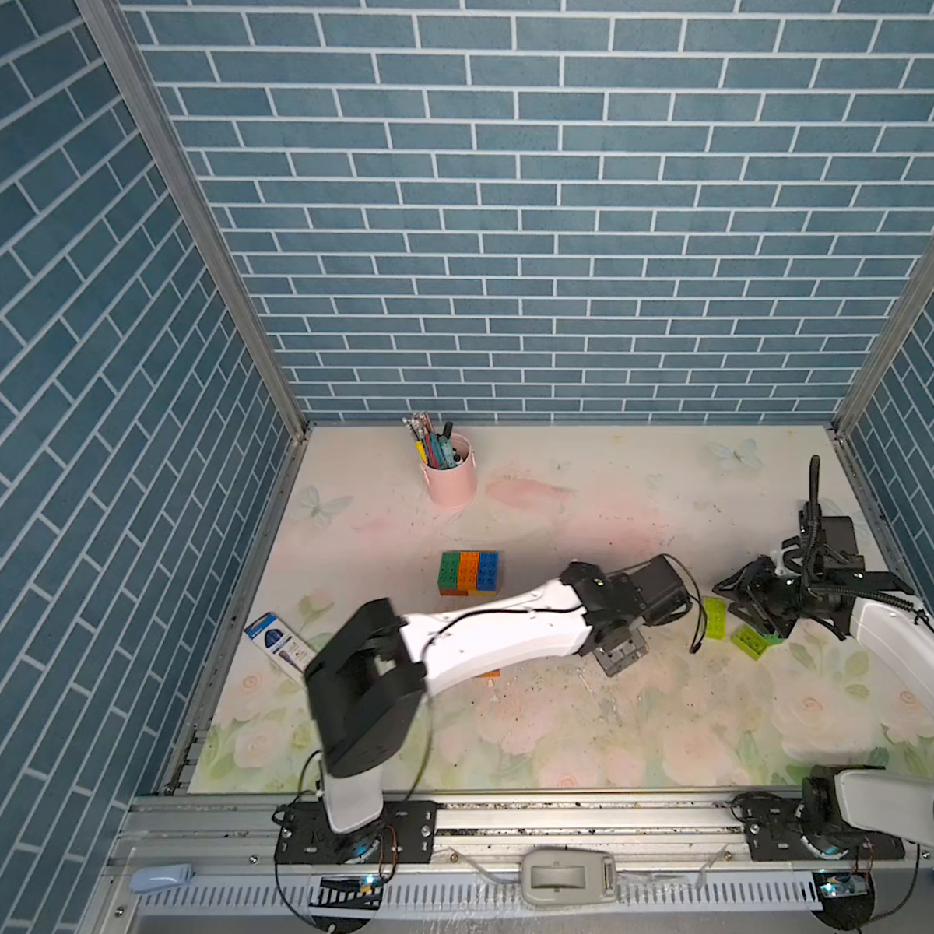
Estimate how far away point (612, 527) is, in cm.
107.5
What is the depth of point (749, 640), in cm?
91.0
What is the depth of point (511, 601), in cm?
53.6
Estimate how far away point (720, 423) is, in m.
1.263
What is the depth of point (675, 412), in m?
1.260
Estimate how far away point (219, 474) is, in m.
0.983
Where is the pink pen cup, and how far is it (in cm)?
(448, 465), 104.1 cm
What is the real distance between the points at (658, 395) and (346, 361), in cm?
64.2
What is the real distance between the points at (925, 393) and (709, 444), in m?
0.392
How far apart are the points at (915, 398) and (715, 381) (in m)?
0.358
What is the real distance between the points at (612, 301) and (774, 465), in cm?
48.5
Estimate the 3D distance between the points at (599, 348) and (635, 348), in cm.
7.0
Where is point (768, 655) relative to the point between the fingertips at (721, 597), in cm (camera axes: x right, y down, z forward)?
8.4, 10.0, 3.3
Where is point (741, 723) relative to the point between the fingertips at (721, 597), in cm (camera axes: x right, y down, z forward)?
2.0, 18.1, -2.9
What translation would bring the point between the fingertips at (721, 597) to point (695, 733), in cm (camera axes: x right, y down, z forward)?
-5.0, 19.3, -3.7
